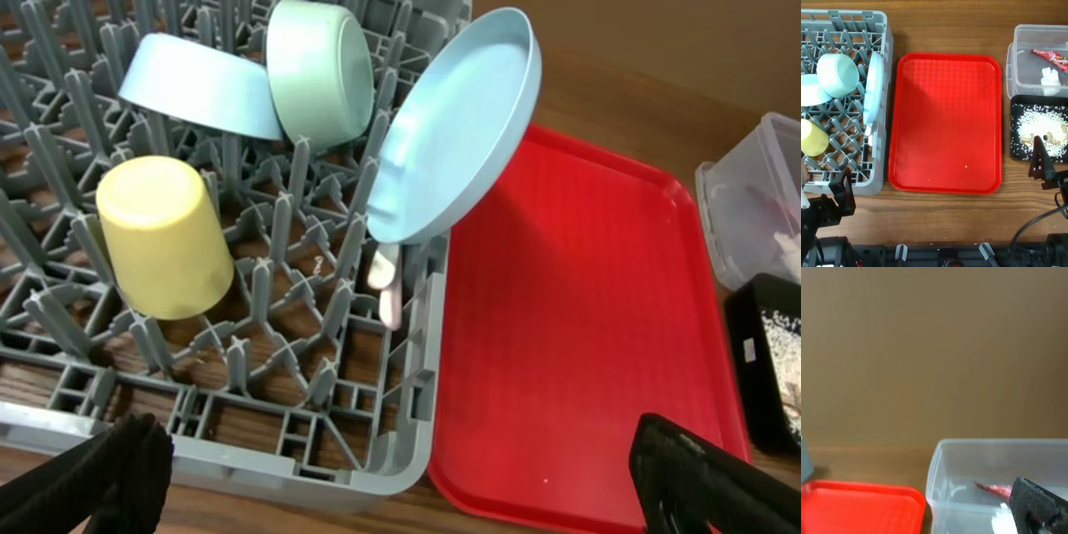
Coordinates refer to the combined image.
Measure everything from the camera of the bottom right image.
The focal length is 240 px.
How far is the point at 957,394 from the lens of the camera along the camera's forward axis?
640 millimetres

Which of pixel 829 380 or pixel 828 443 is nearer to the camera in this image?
pixel 829 380

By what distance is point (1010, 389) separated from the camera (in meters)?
0.63

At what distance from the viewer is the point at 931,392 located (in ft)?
2.11

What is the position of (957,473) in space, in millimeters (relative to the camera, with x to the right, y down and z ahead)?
(46, 149, 504)

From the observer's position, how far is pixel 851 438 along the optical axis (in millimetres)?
708

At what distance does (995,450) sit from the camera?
1.553 ft

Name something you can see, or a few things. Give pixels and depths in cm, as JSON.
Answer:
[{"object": "tub", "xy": [994, 467], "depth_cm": 48.7}]

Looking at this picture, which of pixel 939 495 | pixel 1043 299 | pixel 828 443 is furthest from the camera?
pixel 828 443

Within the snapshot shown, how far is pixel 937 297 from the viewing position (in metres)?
0.57

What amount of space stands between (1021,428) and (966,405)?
0.15 metres

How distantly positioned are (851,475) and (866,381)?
0.821 feet

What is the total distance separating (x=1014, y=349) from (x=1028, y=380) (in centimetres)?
8.2

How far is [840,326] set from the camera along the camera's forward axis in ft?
1.97

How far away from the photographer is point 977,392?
0.63m

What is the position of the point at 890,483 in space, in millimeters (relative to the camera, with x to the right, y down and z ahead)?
(-100, 186, 533)

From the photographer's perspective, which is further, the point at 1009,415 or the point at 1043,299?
the point at 1009,415

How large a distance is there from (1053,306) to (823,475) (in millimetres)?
659
